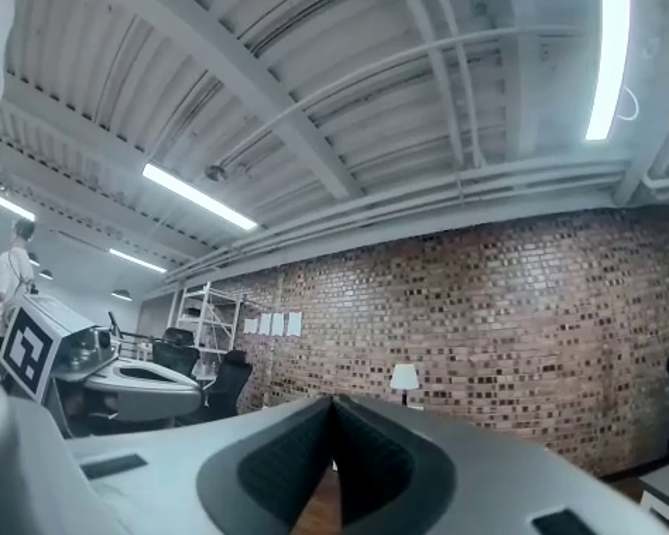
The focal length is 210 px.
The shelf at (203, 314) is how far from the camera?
104.5 inches.
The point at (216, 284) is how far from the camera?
155.6 inches.
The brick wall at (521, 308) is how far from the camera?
52.7 inches.
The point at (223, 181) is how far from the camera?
90.8 inches.
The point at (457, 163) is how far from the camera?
58.9 inches.
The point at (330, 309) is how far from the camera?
90.4 inches.
